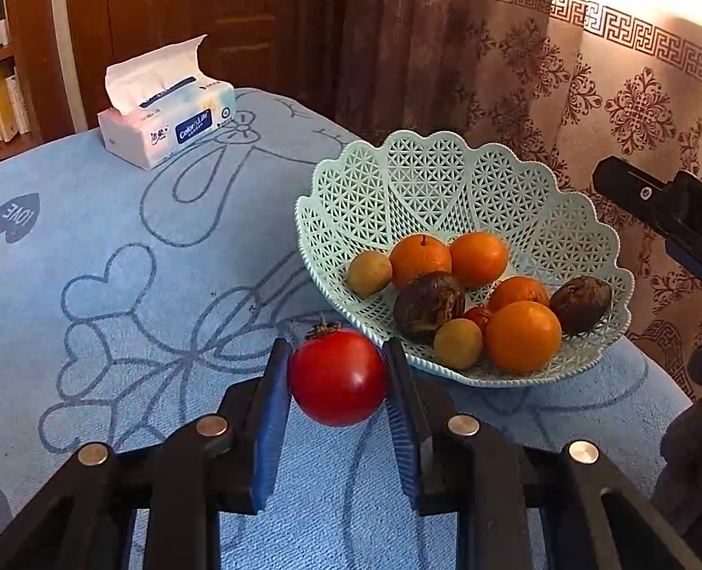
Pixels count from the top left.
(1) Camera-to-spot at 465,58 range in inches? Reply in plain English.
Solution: The z-distance from the camera to the spot at 465,58 is 29 inches.
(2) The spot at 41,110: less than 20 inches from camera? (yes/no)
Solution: no
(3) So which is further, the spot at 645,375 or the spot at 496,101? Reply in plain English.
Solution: Checking the spot at 645,375 against the spot at 496,101, the farther from the camera turns out to be the spot at 496,101.
